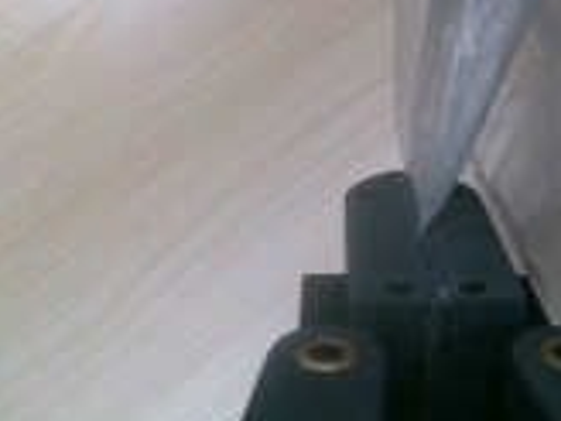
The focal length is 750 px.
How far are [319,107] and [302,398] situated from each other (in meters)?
0.287

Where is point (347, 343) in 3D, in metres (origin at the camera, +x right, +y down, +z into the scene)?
(0.007, 0.014, 0.076)

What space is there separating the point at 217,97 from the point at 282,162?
4.7 cm

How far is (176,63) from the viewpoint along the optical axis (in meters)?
0.362

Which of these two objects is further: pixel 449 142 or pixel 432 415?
pixel 449 142

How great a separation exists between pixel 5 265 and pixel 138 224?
0.188ft

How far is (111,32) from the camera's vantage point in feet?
1.216

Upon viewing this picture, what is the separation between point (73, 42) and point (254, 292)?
15.8cm

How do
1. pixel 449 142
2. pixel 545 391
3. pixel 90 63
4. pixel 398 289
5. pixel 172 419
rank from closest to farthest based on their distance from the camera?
pixel 545 391 < pixel 398 289 < pixel 449 142 < pixel 172 419 < pixel 90 63

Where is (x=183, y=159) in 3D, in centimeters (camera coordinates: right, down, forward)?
(-4.3, -2.3, 33.9)

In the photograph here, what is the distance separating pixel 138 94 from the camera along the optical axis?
1.164ft

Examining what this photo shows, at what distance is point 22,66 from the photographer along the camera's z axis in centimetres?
36.4

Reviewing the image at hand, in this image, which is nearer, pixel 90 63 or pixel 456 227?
pixel 456 227

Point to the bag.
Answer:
(466, 100)

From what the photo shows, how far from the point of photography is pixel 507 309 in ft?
0.268

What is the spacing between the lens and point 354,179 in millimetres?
332

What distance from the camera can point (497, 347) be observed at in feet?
0.267

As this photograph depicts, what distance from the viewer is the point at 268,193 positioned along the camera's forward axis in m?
0.330
